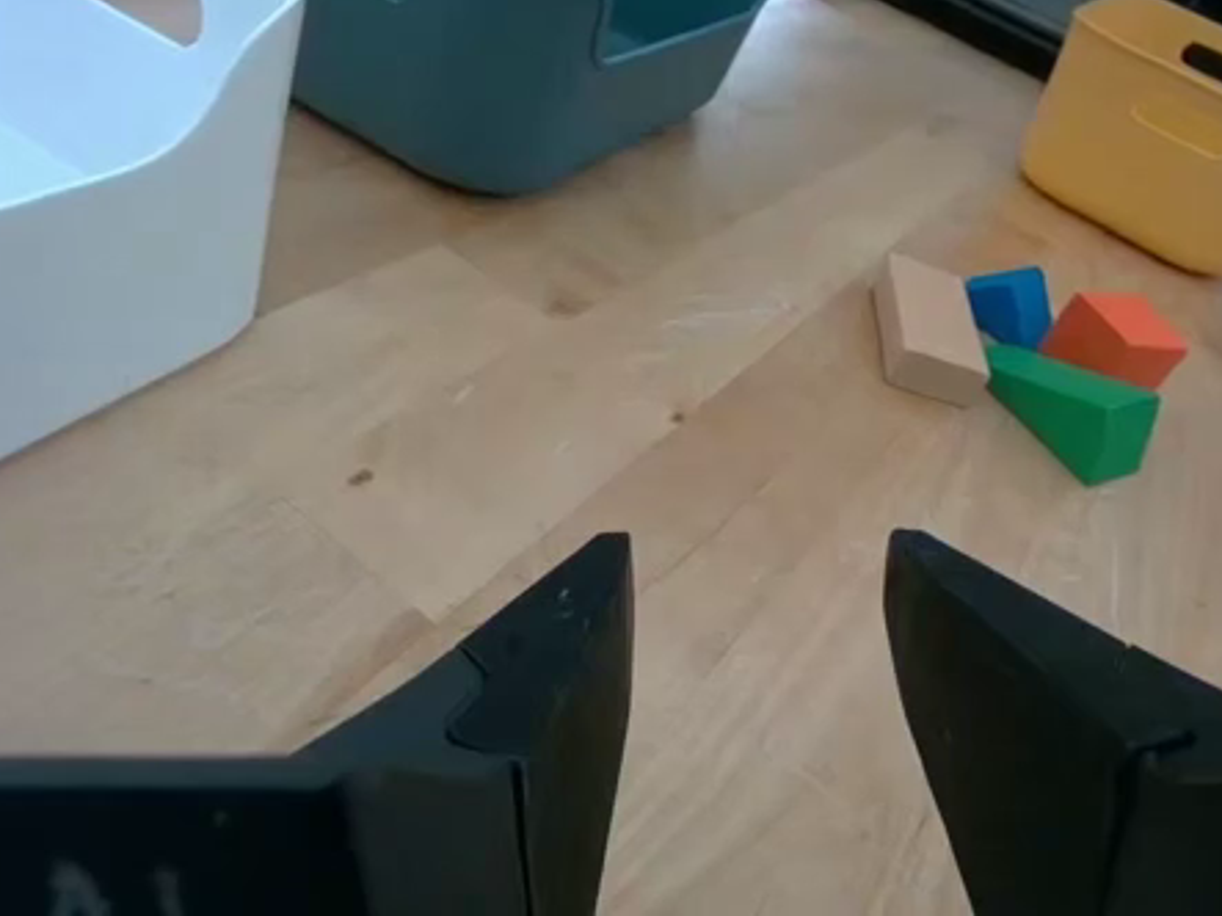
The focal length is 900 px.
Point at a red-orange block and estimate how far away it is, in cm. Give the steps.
Location: (1113, 335)
Edges: (1061, 315), (1181, 355)
Size in the image = sqrt((1181 - 1061)^2 + (355 - 315)^2) = 126 px
Real size: about 4.0 cm
Depth = focal length * real size / size in the image = 900 * 4.0 / 126 = 28.6 cm
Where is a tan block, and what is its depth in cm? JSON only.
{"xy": [933, 360], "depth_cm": 27.3}
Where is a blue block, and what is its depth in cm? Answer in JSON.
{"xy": [1008, 296], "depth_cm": 31.7}
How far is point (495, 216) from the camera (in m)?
0.28
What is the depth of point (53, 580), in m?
0.15
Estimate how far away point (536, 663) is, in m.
0.07
